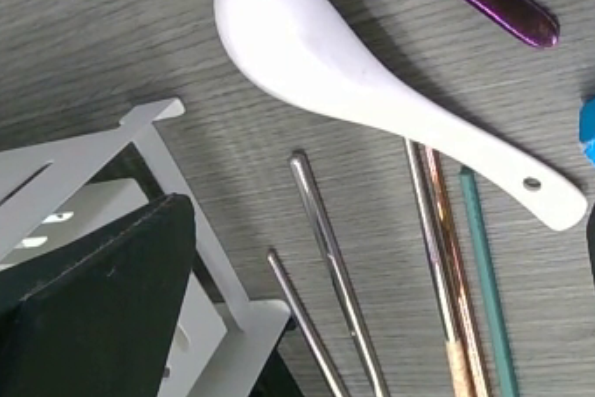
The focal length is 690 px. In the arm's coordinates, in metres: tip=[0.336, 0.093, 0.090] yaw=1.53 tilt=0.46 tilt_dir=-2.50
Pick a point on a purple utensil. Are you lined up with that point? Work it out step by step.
Purple utensil: pixel (511, 9)
Spot straight below the gripper: (462, 69)
Offset right in the image ≈ 0.013 m
Offset up in the image ≈ 0.022 m
Image right, in the arm's axes = (cos(yaw), sin(yaw)) = (cos(1.53), sin(1.53)) = (0.041, 0.999)
Image up, in the arm's axes = (-sin(yaw), cos(yaw)) = (-0.999, 0.041)
Move = offset right × image right + offset up × image up = 0.013 × (0.041, 0.999) + 0.022 × (-0.999, 0.041) = (-0.021, 0.014) m
New position = tip + move = (0.336, 0.093) + (-0.021, 0.014) = (0.315, 0.107) m
Length of the move = √((-0.021)² + 0.014²) = 0.025 m
Lined up (within 0.02 m)? 0.025 ≥ 0.02, so no
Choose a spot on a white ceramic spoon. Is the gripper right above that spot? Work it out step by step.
White ceramic spoon: pixel (282, 32)
Spot straight below the gripper: (462, 69)
Offset right in the image ≈ -0.052 m
Offset up in the image ≈ 0.013 m
Image right, in the arm's axes = (cos(yaw), sin(yaw)) = (cos(1.53), sin(1.53)) = (0.041, 0.999)
Image up, in the arm's axes = (-sin(yaw), cos(yaw)) = (-0.999, 0.041)
Move = offset right × image right + offset up × image up = -0.052 × (0.041, 0.999) + 0.013 × (-0.999, 0.041) = (-0.015, -0.051) m
New position = tip + move = (0.336, 0.093) + (-0.015, -0.051) = (0.321, 0.042) m
Length of the move = √((-0.015)² + (-0.051)²) = 0.053 m
Lined up (within 0.02 m)? 0.053 ≥ 0.02, so no
